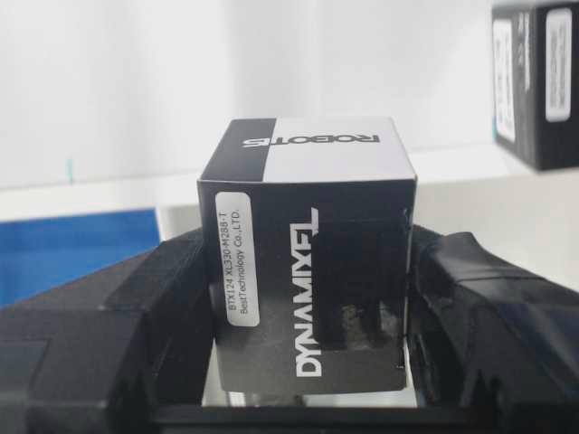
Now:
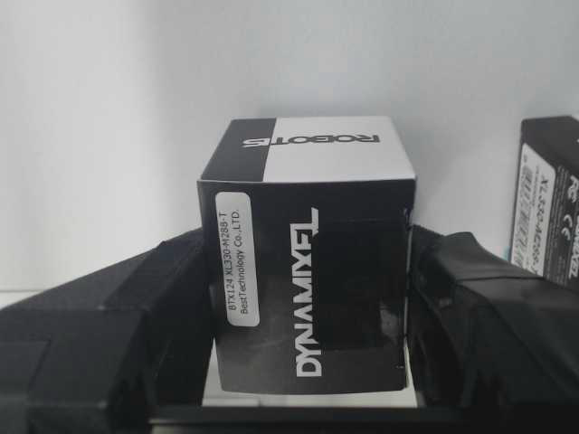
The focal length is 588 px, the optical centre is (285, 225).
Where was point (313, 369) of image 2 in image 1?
moved
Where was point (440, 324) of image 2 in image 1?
on the gripper
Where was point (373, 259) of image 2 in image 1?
moved
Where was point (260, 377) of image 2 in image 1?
moved
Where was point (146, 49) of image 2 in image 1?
out of view
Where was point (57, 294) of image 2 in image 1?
on the gripper
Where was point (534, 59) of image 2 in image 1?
out of view
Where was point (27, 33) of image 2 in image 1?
out of view
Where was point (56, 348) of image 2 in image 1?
on the gripper
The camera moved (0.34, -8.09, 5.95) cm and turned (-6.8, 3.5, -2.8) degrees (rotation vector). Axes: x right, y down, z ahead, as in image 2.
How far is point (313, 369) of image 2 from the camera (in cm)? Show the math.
Same point in image 1: it moved, so can't triangulate
Estimated depth ≈ 14.0 cm
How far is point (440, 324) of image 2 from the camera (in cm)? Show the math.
Same point in image 1: it moves with the camera, so can't triangulate
Estimated depth ≈ 10.6 cm
